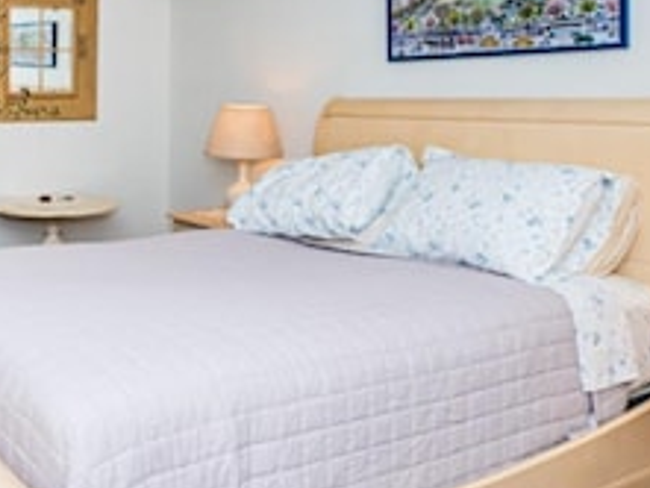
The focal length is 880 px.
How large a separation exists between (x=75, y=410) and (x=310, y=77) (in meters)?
3.08

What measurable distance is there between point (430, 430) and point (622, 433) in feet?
2.48

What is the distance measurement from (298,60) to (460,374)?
8.51 feet

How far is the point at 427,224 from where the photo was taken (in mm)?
3095

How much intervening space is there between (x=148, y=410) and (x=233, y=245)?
1.66 meters

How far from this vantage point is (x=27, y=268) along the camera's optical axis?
2566 millimetres

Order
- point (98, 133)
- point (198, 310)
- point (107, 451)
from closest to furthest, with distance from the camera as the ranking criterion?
point (107, 451), point (198, 310), point (98, 133)

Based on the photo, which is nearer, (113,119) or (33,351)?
(33,351)

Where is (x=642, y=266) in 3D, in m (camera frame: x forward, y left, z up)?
(3.14, -0.98, -0.06)

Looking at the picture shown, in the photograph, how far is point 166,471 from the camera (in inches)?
65.7

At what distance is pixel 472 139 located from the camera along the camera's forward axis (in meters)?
3.59

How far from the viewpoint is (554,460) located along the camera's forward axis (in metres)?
2.48

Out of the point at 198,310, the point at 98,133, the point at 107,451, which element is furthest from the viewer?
the point at 98,133

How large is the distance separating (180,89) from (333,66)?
137 cm

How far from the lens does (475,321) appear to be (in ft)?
7.81

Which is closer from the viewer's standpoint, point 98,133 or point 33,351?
point 33,351

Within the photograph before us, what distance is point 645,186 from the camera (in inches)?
123

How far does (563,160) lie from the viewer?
332 centimetres

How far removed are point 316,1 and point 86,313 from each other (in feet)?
8.79

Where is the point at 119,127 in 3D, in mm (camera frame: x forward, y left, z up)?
(5254, 1282, 719)

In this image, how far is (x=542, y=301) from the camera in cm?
262

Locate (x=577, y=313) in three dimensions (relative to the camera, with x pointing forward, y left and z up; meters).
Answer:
(2.67, -0.66, -0.18)

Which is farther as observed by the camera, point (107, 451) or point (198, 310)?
point (198, 310)
